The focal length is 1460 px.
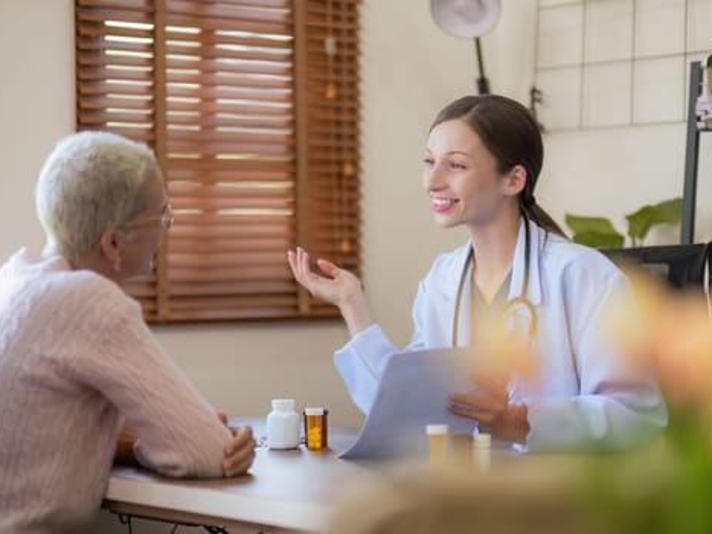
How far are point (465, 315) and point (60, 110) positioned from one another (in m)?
1.86

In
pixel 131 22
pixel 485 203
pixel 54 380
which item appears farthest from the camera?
pixel 131 22

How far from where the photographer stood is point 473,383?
2.43 metres

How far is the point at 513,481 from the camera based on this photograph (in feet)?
1.23

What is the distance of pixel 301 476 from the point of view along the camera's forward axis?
7.60ft

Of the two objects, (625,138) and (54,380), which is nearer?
(54,380)

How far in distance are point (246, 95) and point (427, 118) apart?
705 millimetres

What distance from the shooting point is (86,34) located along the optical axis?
429 centimetres

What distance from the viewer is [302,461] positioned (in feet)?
8.40

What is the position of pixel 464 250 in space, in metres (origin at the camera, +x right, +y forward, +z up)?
(0.21, 2.89, 0.03)

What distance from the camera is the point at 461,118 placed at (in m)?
2.85

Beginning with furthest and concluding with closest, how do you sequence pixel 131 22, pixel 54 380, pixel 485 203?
1. pixel 131 22
2. pixel 485 203
3. pixel 54 380

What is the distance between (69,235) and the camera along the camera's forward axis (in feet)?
7.91

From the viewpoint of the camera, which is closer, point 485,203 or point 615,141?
point 485,203

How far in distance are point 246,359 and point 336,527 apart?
4280 millimetres

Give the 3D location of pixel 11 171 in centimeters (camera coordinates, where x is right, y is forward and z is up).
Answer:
(-98, 411, 27)

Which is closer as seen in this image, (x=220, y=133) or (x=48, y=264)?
(x=48, y=264)

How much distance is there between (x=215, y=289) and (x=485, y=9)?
1253 millimetres

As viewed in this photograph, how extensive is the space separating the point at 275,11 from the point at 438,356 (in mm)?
2632

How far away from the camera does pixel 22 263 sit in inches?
94.0

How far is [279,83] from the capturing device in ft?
15.7

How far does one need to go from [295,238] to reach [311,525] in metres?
2.89

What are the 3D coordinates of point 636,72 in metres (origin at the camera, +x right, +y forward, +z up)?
(0.96, 5.01, 0.66)
